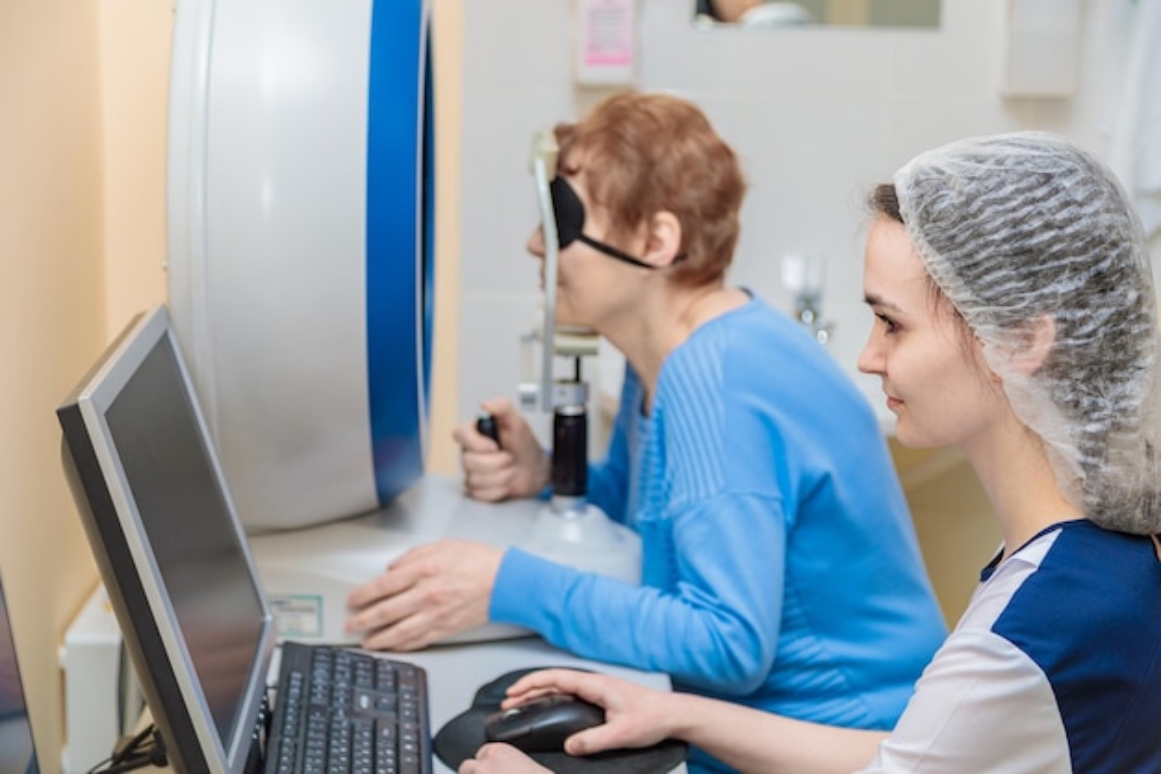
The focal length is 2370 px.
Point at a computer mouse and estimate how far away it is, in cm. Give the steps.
Position in the image: (542, 722)
Edge pixels: (484, 734), (603, 711)
Size in the image = √((603 − 484)² + (734 − 711)²) = 121 px
True size ≈ 10.0 cm
Distance = focal length × true size / size in the image = 2370 × 10.0 / 121 = 195.9 cm
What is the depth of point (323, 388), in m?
2.11
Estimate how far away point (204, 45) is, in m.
2.05
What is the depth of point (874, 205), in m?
1.91
